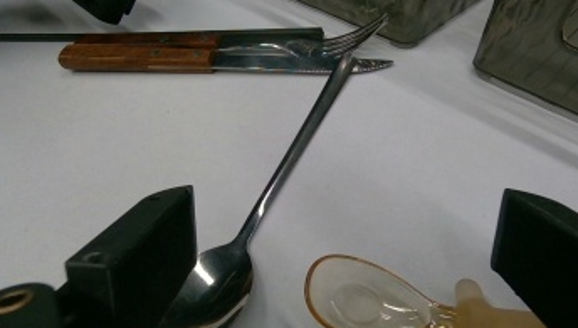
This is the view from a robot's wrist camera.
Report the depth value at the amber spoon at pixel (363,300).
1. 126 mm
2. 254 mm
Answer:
1.
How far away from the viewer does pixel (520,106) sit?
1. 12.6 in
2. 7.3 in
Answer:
2.
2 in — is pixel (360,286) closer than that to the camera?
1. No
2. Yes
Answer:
1.
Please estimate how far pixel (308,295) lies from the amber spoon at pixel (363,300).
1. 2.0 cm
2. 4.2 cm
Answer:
1.
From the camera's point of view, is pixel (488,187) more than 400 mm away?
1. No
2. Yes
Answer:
1.
